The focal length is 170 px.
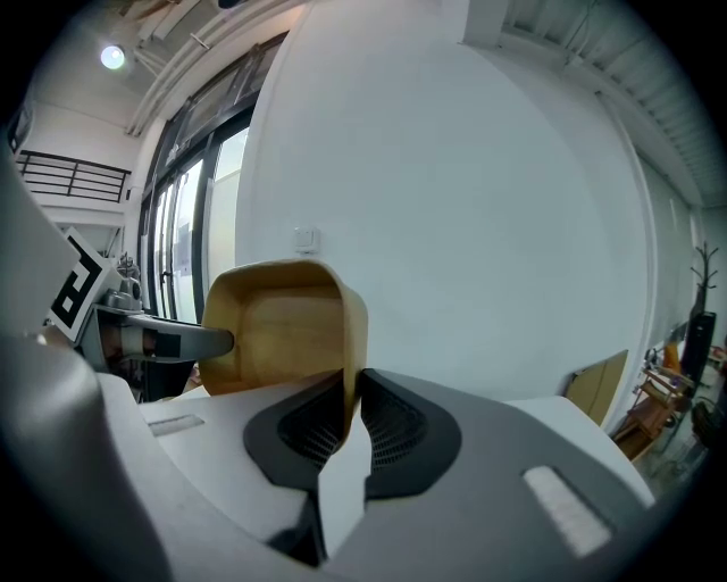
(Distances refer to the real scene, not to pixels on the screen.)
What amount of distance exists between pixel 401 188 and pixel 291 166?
1.422 feet

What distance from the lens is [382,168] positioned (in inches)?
19.41

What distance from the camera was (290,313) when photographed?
0.146 m

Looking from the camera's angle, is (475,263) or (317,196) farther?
(317,196)

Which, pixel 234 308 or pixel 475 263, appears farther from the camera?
pixel 475 263

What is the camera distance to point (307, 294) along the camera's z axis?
0.468 feet

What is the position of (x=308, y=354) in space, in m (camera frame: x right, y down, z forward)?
(-0.046, 0.057, 0.136)

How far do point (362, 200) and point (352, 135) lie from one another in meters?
0.267

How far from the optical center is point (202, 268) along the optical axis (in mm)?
1154

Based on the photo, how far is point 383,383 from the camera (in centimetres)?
8.4

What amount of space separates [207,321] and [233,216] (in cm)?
133.9

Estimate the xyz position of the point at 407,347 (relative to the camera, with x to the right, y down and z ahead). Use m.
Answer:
(0.143, 0.195, 0.525)

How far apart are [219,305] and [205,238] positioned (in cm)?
160.2

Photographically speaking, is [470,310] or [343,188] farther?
[343,188]

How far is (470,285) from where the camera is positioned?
18.47 inches

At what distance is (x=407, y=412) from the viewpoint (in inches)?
2.60

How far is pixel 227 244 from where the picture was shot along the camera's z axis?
108.7 centimetres

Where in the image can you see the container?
[284, 331]
